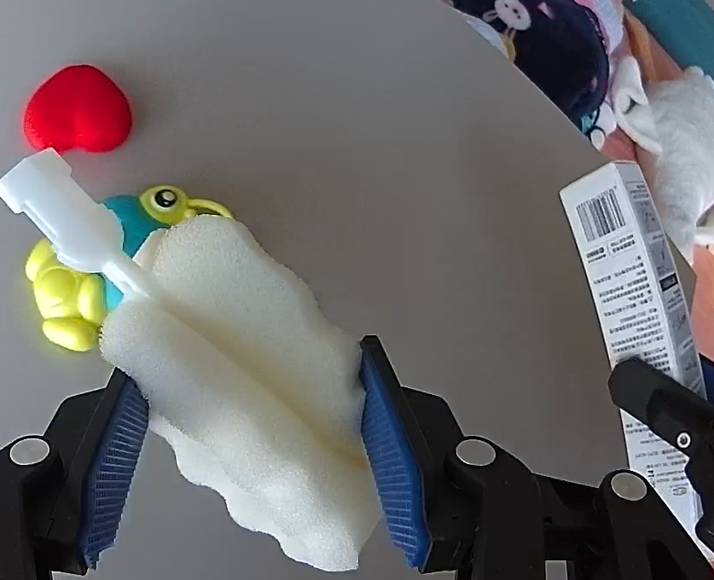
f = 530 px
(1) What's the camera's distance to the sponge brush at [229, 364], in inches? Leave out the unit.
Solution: 4.1
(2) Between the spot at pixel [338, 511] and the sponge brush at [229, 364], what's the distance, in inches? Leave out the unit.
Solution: 1.5
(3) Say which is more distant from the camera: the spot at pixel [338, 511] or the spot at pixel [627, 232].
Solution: spot at pixel [627, 232]
